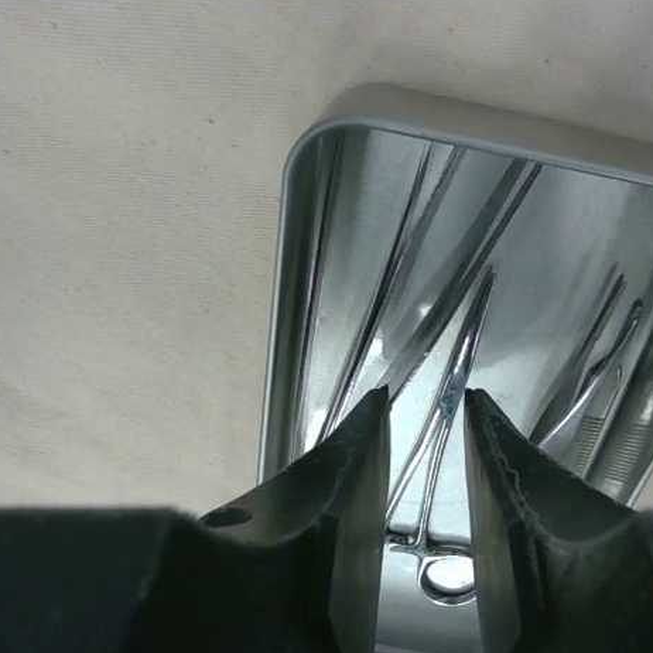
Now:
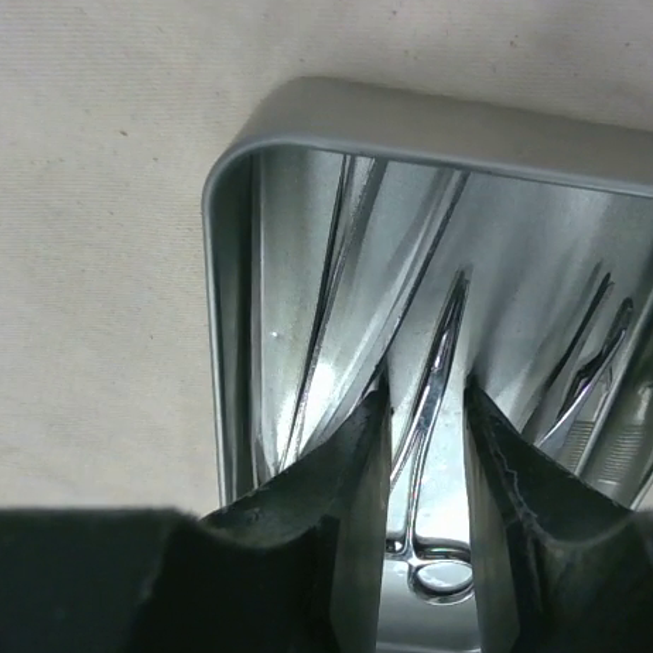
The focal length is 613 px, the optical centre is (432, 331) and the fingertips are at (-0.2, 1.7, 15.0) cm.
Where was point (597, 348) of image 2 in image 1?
[609, 346]
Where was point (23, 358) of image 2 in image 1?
[88, 324]
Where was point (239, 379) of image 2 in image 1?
[288, 360]
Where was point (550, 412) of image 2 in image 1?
[563, 407]
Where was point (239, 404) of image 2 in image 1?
[285, 385]
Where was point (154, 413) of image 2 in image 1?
[198, 386]
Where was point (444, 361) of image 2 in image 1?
[467, 351]
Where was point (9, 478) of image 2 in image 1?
[55, 444]
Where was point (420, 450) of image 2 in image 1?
[440, 438]
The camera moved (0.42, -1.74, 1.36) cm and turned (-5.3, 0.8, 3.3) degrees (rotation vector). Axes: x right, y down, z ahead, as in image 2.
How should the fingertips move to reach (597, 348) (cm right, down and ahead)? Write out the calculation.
Same point in image 1: (609, 346)
Lens distortion: small
With the camera's turn undone = (609, 346) rotated by (5.3, -0.8, -3.3) degrees = (599, 279)
Parallax in y = 279 − 348 = -69 px
Pixels from centre = 279 − 331 = -52 px
Depth = (focal length × move down − pixels from centre × move ahead) / parallax = (613 × (-1.74) − (-52) × 1.36) / (-69) = (-1066.62 − (-70.72)) / (-69) = -995.9 / (-69) = 14.4 cm
Right of the camera = (x − centre x) × depth / focal length = (597 − 432) × 14.4 / 613 = 3.9 cm
Down from the camera = (y − centre y) × depth / focal length = (348 − 331) × 14.4 / 613 = 0.4 cm
Offset = (right, down, depth) − fingertips = (3.9, 0.4, 14.4) − (-0.2, 1.7, 15.0) = (4.1, -1.3, -0.6) cm
Would the fingertips close on that exact spot? maybe
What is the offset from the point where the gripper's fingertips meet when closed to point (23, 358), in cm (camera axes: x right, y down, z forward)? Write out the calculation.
Same point in image 1: (88, 324)
Lens distortion: small
With the camera's turn undone = (88, 324) rotated by (5.3, -0.8, -3.3) degrees = (74, 287)
Parallax in y = 287 − 358 = -71 px
Pixels from centre = 287 − 331 = -44 px
Depth = (focal length × move down − pixels from centre × move ahead) / parallax = (613 × (-1.74) − (-44) × 1.36) / (-71) = (-1066.62 − (-59.84)) / (-71) = -1006.78 / (-71) = 14.2 cm
Right of the camera = (x − centre x) × depth / focal length = (23 − 432) × 14.2 / 613 = -9.5 cm
Down from the camera = (y − centre y) × depth / focal length = (358 − 331) × 14.2 / 613 = 0.6 cm
Offset = (right, down, depth) − fingertips = (-9.5, 0.6, 14.2) − (-0.2, 1.7, 15.0) = (-9.3, -1.1, -0.8) cm
Would the fingertips close on that exact spot? no
